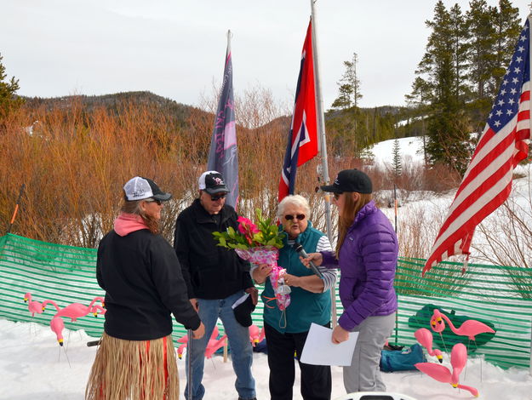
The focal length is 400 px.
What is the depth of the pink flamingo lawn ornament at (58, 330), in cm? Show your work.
Edge pixels: (60, 317), (60, 345)
Actual span ≈ 28.7 cm
Span in pixels = 345 - 317 = 28 px
Distance from the camera = focal length * actual span / span in pixels = 400 * 28.7 / 28 = 410.0 cm
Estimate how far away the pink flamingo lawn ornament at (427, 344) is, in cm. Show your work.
Edge pixels: (416, 330), (442, 361)
Actual span ≈ 36.4 cm
Span in pixels = sqrt((442 - 416)^2 + (361 - 330)^2) = 40 px
Distance from the camera = focal length * actual span / span in pixels = 400 * 36.4 / 40 = 364.0 cm
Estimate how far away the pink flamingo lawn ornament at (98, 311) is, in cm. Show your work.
Edge pixels: (90, 311), (105, 311)
Actual span ≈ 16.9 cm
Span in pixels = 105 - 90 = 15 px
Distance from the camera = focal length * actual span / span in pixels = 400 * 16.9 / 15 = 450.7 cm
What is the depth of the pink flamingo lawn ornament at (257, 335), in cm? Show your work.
Edge pixels: (254, 324), (254, 347)
Actual span ≈ 22.2 cm
Span in pixels = 347 - 324 = 23 px
Distance from the camera = focal length * actual span / span in pixels = 400 * 22.2 / 23 = 386.1 cm
